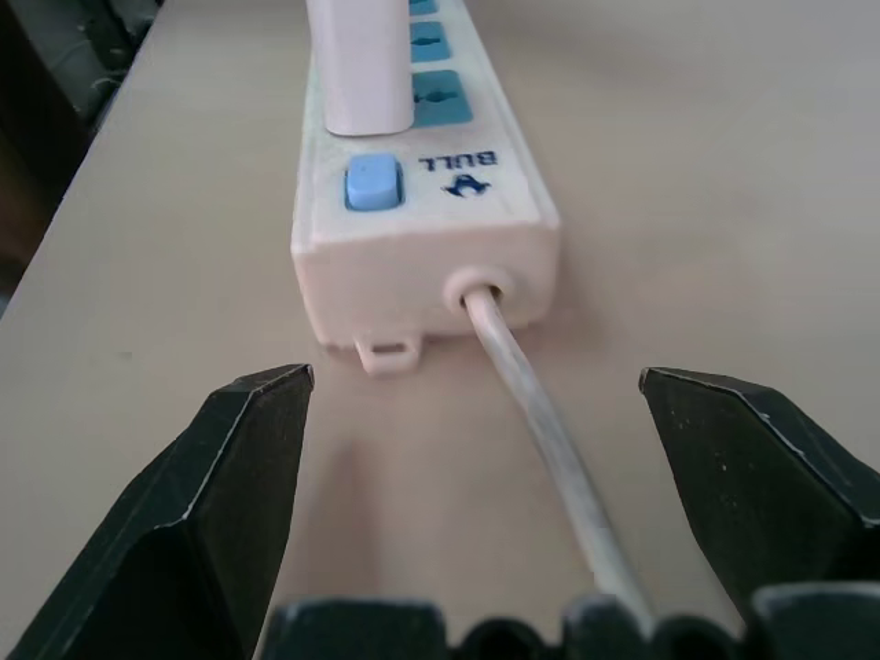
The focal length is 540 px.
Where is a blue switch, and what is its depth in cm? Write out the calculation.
Pixel: (369, 183)
Endpoints: (345, 184), (402, 181)
Span in the image = √((402 - 345)² + (184 - 181)²) = 57 px
Actual span ≈ 1.2 cm
Depth = focal length · actual span / span in the image = 540 · 1.2 / 57 = 11.4 cm
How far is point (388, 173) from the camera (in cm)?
11.9
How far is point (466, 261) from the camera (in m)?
0.116
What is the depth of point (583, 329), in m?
0.134
